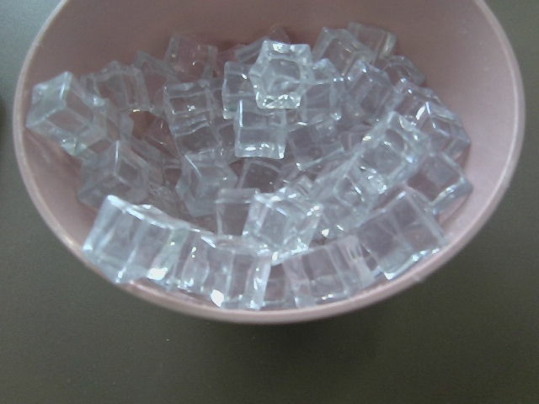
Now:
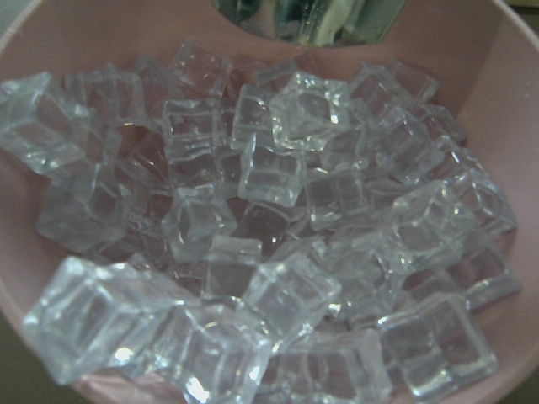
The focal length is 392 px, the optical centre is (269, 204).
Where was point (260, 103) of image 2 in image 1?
[243, 76]
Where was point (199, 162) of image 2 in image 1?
[200, 135]
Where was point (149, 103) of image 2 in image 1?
[151, 92]
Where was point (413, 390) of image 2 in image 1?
[388, 276]
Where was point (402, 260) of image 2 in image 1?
[373, 181]
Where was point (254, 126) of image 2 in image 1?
[239, 94]
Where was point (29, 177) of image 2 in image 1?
[64, 160]
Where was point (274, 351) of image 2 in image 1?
[274, 259]
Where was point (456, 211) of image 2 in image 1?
[415, 137]
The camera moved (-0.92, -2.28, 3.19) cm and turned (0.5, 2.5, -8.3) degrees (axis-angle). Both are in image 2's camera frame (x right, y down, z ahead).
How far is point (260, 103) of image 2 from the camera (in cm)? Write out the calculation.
In image 1: (243, 76)
Lens distortion: small
Corrected for the turn = (243, 76) rotated by (-0.5, -2.5, 8.3) degrees = (244, 76)
Parallax in y = 76 - 103 = -27 px
Pixels from centre = 76 - 204 = -128 px
Depth = (focal length * move down - pixels from centre * move ahead) / parallax = (392 * (-2.28) - (-128) * 3.19) / (-27) = (-893.76 - (-408.32)) / (-27) = -485.44 / (-27) = 18.0 cm
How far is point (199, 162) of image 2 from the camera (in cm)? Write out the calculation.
In image 1: (200, 135)
Lens distortion: small
Corrected for the turn = (200, 135) rotated by (-0.5, -2.5, 8.3) degrees = (193, 127)
Parallax in y = 127 - 162 = -35 px
Pixels from centre = 127 - 204 = -77 px
Depth = (focal length * move down - pixels from centre * move ahead) / parallax = (392 * (-2.28) - (-77) * 3.19) / (-35) = (-893.76 - (-245.63)) / (-35) = -648.13 / (-35) = 18.5 cm
